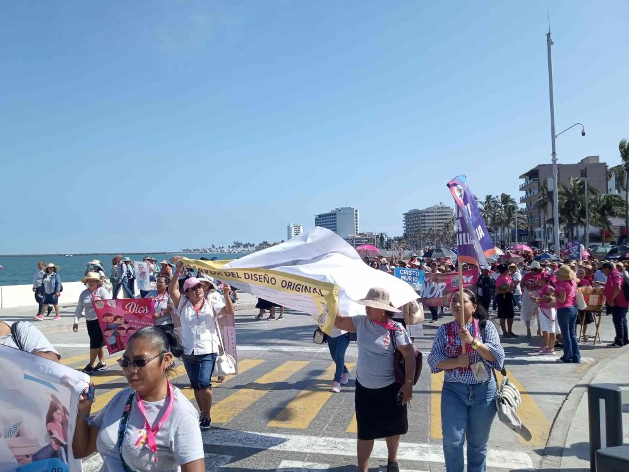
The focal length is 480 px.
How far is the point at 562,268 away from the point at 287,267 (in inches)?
253

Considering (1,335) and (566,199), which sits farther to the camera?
(566,199)

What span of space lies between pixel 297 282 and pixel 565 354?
7.01 meters

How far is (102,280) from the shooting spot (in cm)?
945

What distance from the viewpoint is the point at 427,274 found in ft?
52.1

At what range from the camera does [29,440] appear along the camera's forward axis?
2.45m

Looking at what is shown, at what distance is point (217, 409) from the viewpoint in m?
6.76

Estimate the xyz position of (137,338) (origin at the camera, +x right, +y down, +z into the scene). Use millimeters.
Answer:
(-948, 553, 2553)

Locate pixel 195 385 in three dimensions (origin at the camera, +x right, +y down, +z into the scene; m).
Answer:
(-1.44, 1.81, 5.78)

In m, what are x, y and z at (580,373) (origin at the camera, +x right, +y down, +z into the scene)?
(4.76, 2.45, 8.69)

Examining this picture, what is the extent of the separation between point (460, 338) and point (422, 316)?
4.18 feet

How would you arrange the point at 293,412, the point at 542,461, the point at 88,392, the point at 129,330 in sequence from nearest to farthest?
1. the point at 88,392
2. the point at 542,461
3. the point at 293,412
4. the point at 129,330

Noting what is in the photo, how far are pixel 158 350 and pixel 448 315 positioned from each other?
623 inches

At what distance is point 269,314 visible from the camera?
54.6 ft

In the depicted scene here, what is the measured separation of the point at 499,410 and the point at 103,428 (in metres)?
3.07

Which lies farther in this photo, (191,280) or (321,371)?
(321,371)

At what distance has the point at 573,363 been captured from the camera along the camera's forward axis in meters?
9.49

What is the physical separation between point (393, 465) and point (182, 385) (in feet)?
15.4

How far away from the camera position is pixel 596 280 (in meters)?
17.6

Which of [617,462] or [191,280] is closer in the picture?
[617,462]

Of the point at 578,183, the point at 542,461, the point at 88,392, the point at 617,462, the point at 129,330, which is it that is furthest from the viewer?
the point at 578,183

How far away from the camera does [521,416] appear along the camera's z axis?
6.46 m

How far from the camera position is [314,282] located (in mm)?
4923
